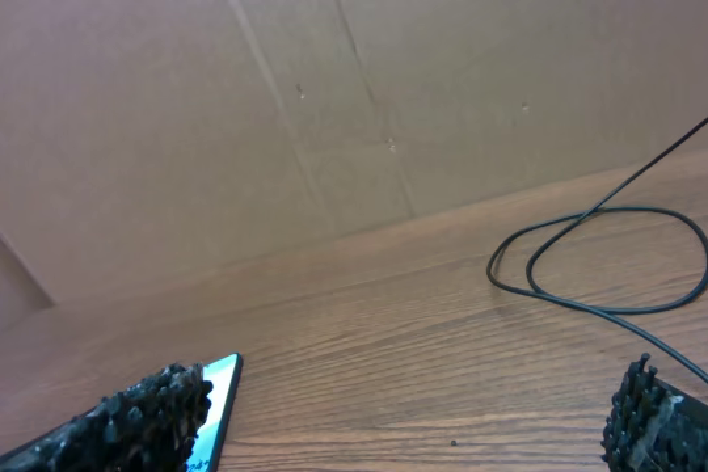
Horizontally, the phone at column 223, row 371 is offset from the gripper to the left.
From the viewpoint of this photo, the phone at column 223, row 371 is 448 millimeters away.
